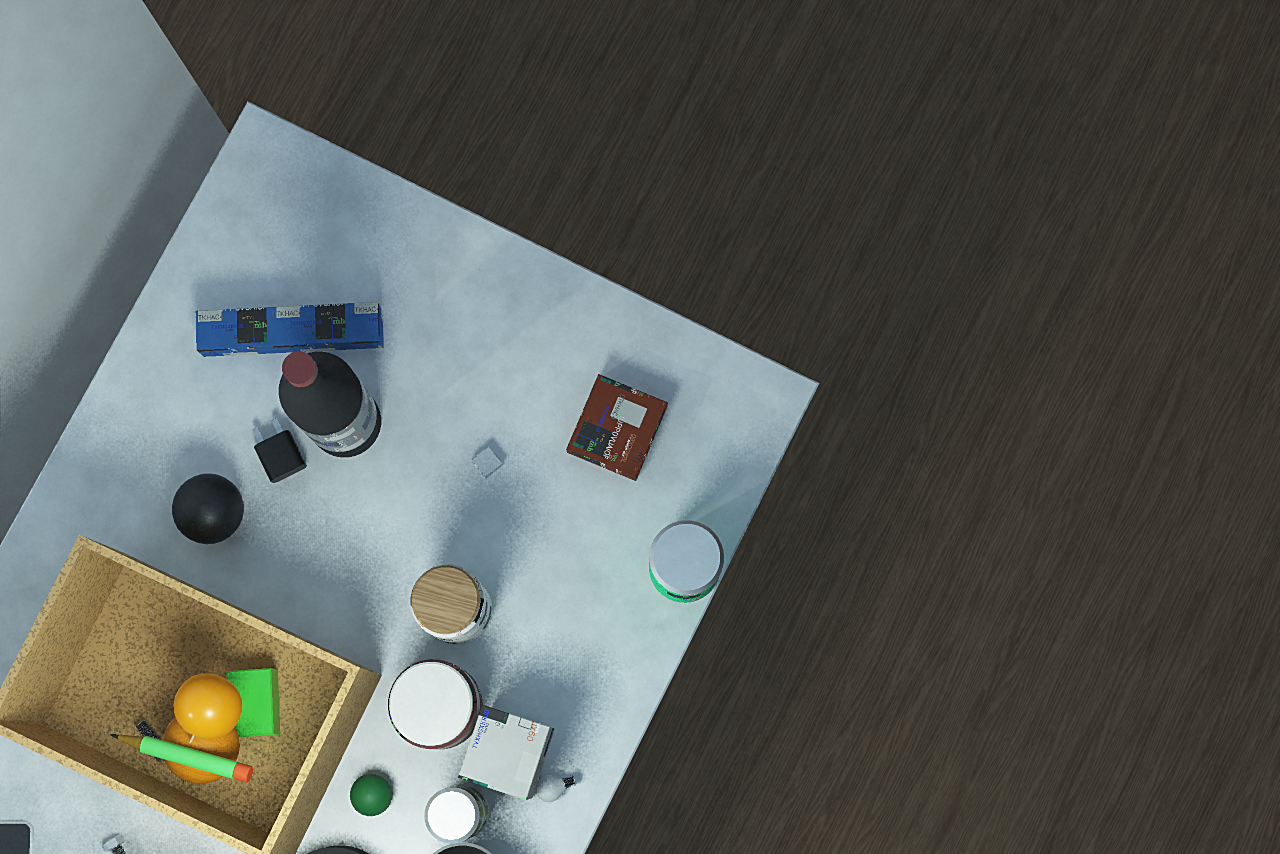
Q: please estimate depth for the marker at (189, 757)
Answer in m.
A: approx. 1.98 m
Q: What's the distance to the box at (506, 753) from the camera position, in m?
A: approx. 1.98 m
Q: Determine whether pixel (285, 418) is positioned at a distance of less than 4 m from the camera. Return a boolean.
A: true
